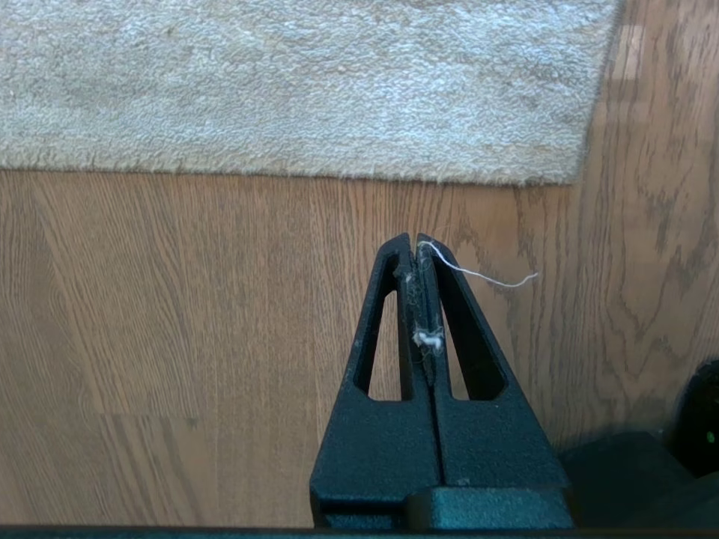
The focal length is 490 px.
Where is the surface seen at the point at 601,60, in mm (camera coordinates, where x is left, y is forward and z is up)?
(-187, 369, 162)

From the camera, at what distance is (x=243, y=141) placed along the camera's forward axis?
1.351 ft

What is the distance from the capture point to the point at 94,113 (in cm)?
41.2

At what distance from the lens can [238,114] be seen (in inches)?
15.89

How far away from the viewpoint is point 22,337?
1.738 feet

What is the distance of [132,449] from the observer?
0.583 metres

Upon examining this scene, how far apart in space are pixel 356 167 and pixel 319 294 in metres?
0.137

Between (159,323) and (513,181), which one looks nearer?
(513,181)

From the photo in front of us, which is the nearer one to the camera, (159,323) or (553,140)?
(553,140)

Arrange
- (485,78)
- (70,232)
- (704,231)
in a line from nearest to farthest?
(485,78), (704,231), (70,232)

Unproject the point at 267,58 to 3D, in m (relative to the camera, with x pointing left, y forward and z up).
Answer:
(0.073, 0.386, 0.167)

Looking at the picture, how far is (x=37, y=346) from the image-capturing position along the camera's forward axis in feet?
1.747

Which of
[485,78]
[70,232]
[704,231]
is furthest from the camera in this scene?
[70,232]

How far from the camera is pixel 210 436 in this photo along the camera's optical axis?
0.562m

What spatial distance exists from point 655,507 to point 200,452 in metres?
0.471

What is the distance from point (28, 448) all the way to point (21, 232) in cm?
29.9

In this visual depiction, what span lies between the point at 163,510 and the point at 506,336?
49.0cm

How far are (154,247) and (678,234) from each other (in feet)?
1.608

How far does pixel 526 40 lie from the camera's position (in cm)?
36.4

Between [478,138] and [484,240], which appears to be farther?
[484,240]

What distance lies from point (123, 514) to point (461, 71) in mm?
664

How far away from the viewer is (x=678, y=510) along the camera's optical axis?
31.8 centimetres

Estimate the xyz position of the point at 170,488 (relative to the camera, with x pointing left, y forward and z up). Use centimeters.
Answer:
(23.7, 60.4, -27.5)
